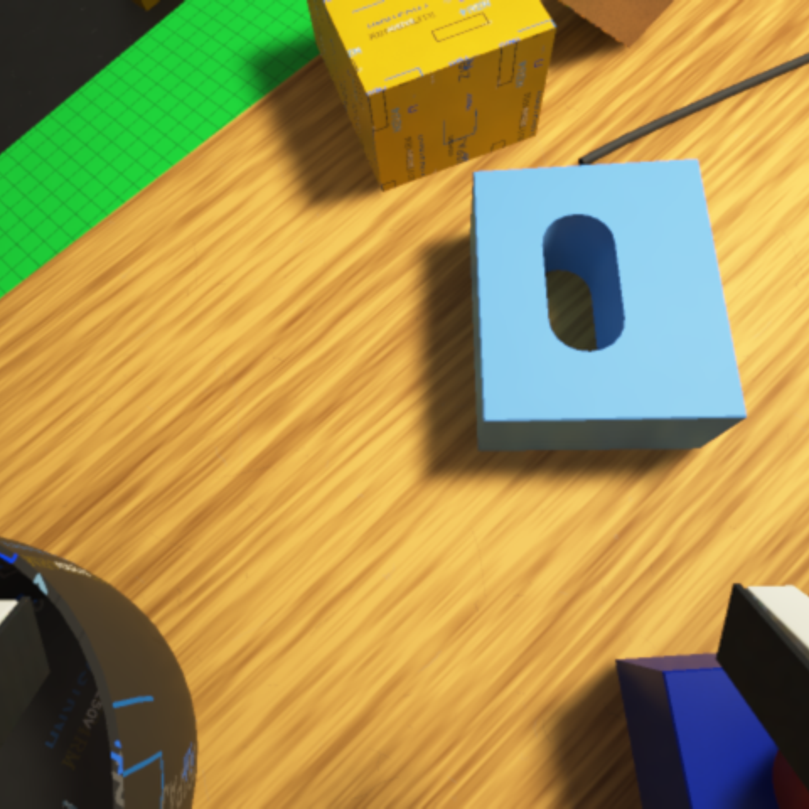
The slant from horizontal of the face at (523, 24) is 0°.
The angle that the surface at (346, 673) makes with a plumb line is 90°.
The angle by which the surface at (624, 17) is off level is 90°.
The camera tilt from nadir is 20°.
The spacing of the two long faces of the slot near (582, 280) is 2.4 cm.
